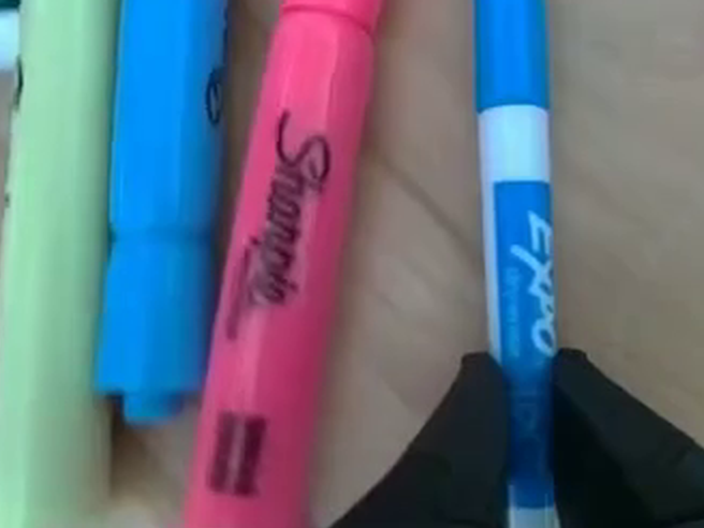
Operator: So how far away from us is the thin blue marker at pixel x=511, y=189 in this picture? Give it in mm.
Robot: ~84mm
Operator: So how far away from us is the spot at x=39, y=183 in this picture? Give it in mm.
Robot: ~93mm
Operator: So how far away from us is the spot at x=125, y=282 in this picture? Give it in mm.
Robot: ~93mm
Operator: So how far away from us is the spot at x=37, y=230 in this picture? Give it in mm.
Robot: ~93mm
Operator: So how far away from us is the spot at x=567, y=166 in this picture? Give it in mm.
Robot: ~82mm
